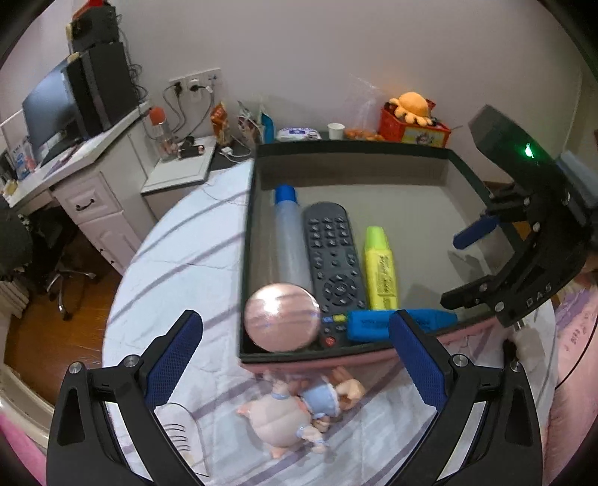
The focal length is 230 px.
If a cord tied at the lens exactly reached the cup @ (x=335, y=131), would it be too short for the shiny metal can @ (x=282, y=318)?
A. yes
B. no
B
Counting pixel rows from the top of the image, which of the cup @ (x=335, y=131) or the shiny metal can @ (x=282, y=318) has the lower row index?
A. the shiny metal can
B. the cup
B
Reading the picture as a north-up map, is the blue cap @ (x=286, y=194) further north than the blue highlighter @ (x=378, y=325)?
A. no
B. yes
B
